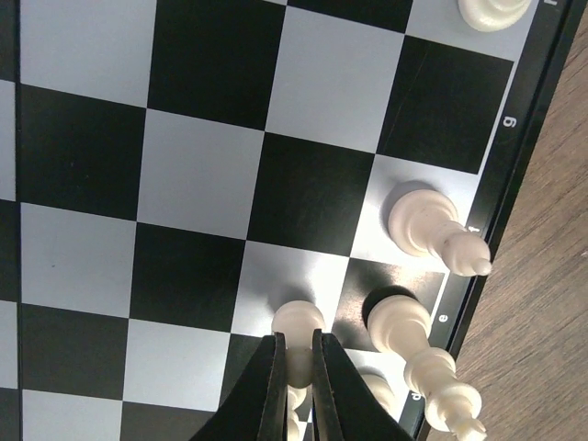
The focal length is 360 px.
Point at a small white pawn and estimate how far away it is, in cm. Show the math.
Location: (378, 386)
Opposite edges: (370, 374), (394, 410)
Size in the image = sqrt((394 - 370)^2 + (410 - 374)^2) = 43 px
Actual size ≈ 1.3 cm
Depth = focal length * actual size / size in the image = 360 * 1.3 / 43 = 10.9 cm
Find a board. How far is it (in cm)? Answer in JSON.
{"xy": [209, 158], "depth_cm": 9.9}
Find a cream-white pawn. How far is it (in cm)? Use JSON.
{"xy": [487, 16], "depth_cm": 8.8}
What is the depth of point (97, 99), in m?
0.09
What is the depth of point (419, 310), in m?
0.11
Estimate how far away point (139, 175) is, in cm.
9.9
